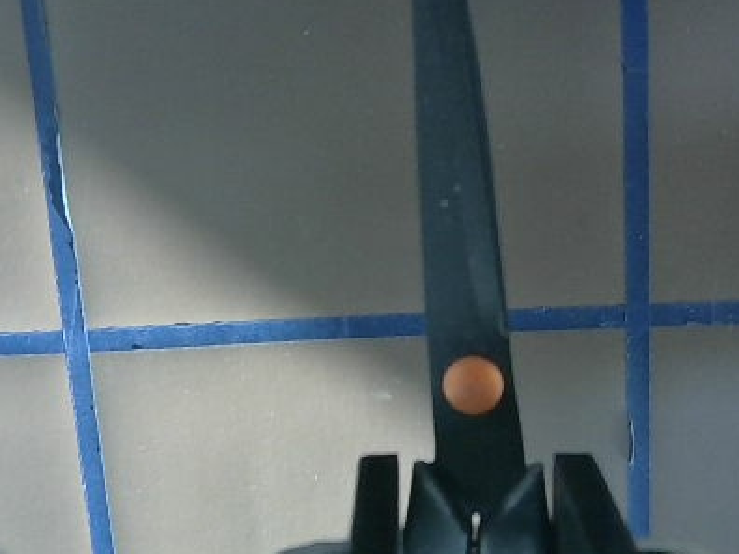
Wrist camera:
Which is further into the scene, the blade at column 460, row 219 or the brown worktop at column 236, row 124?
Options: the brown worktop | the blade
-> the brown worktop
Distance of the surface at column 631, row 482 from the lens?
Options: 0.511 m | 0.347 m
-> 0.347 m
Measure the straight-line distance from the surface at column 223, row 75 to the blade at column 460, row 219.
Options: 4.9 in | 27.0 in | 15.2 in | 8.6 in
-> 8.6 in
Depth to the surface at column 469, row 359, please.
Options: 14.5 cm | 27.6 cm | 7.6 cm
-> 14.5 cm
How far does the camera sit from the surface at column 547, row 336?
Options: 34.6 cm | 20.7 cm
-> 34.6 cm
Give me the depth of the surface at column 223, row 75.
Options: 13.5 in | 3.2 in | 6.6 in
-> 13.5 in
